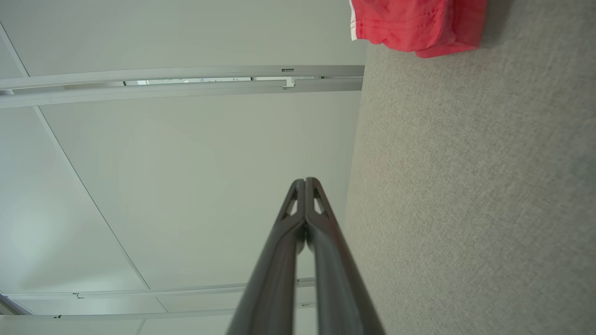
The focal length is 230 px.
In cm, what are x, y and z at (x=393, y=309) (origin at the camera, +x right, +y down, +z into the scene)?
(11.6, 17.4, 27.8)

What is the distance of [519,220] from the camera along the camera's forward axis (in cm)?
12.3

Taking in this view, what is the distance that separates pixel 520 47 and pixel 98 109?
34.27 inches

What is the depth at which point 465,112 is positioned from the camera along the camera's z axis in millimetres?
156

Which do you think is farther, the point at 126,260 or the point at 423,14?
the point at 126,260

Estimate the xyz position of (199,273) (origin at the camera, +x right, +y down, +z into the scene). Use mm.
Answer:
(-458, 489, 1046)

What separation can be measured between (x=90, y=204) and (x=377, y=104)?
3.307 feet

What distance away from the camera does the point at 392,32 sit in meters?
0.17

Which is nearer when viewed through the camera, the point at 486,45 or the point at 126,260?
the point at 486,45

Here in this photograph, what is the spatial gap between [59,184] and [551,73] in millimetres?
1139

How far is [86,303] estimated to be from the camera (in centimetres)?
111.8

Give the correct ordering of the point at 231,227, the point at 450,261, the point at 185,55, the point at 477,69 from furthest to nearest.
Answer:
the point at 231,227
the point at 185,55
the point at 450,261
the point at 477,69

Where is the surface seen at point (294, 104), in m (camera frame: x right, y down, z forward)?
(-0.012, -0.193, 0.703)

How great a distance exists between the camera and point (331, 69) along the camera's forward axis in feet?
2.18

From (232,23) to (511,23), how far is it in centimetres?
61.0

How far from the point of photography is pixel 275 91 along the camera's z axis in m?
0.67

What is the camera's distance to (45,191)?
753 millimetres

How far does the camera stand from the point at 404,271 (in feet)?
0.81

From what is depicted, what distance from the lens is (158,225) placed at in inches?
34.49

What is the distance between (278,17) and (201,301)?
131.0 cm

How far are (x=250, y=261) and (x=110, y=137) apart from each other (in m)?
0.73

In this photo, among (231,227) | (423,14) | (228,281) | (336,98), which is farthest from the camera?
(228,281)

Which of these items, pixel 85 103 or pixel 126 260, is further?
pixel 126 260
